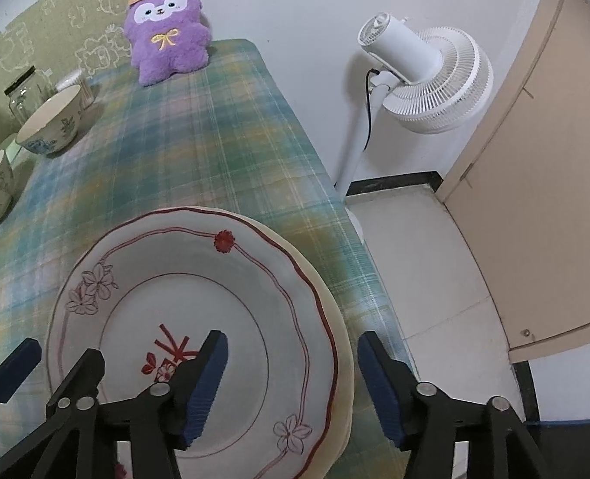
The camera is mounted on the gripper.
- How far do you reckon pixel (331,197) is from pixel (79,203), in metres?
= 0.263
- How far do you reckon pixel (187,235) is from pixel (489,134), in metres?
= 1.098
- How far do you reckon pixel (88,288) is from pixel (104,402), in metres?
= 0.073
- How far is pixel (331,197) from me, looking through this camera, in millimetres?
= 224
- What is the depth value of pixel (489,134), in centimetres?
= 76.7
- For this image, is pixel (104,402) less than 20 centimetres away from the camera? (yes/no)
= Yes
